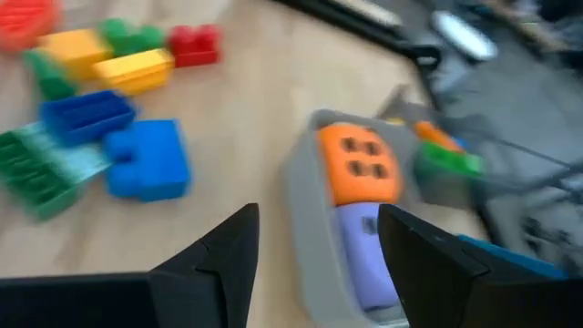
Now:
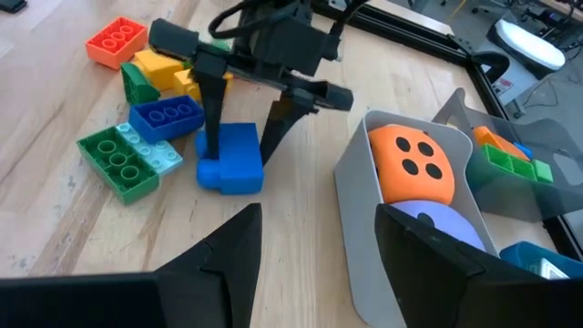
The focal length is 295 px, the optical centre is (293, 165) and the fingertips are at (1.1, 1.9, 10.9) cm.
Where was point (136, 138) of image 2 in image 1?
[49, 141]
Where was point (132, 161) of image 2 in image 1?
[44, 170]
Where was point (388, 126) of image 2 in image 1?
[335, 124]
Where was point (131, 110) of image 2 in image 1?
[42, 108]
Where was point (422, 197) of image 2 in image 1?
[368, 198]
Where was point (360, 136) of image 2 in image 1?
[306, 136]
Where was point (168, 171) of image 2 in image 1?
[91, 179]
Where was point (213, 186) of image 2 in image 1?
[132, 193]
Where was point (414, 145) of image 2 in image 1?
[360, 145]
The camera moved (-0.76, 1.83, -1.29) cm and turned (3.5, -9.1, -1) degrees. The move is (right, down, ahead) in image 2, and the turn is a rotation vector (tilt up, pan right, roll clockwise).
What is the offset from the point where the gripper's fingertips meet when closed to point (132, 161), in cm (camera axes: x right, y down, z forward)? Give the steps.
Same point in image 1: (44, 170)
Lens distortion: small
Without the rotation = (44, 170) rotated by (-3.5, 9.1, 1) degrees = (115, 183)
Disparity in y = 183 - 161 = 22 px
Pixels from centre = 183 - 165 = 18 px
Depth = (focal length * move down - pixels from centre * move ahead) / disparity = (295 * 1.83 - 18 * (-1.29)) / 22 = (539.85 - (-23.22)) / 22 = 563.07 / 22 = 25.6 cm
Right of the camera = (x - centre x) * depth / focal length = (132 - 293) * 25.6 / 295 = -14.0 cm
Down from the camera = (y - centre y) * depth / focal length = (161 - 165) * 25.6 / 295 = -0.3 cm
From the fingertips = (right, down, depth) - fingertips = (-14.0, -0.3, 25.6) - (1.1, 1.9, 10.9) = (-15.1, -2.2, 14.7) cm
Is that point where the fingertips would close? no
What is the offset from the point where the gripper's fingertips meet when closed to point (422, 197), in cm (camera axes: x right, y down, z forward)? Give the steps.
Same point in image 1: (368, 198)
Lens distortion: small
Without the rotation = (368, 198) rotated by (-3.5, 9.1, 1) degrees = (421, 221)
Disparity in y = 221 - 197 = 24 px
Pixels from centre = 221 - 165 = 56 px
Depth = (focal length * move down - pixels from centre * move ahead) / disparity = (295 * 1.83 - 56 * (-1.29)) / 24 = (539.85 - (-72.24)) / 24 = 612.09 / 24 = 25.5 cm
Right of the camera = (x - centre x) * depth / focal length = (422 - 293) * 25.5 / 295 = 11.2 cm
Down from the camera = (y - centre y) * depth / focal length = (197 - 165) * 25.5 / 295 = 2.8 cm
From the fingertips = (right, down, depth) - fingertips = (11.2, 2.8, 25.5) - (1.1, 1.9, 10.9) = (10.1, 0.9, 14.6) cm
Is that point where the fingertips would close? no
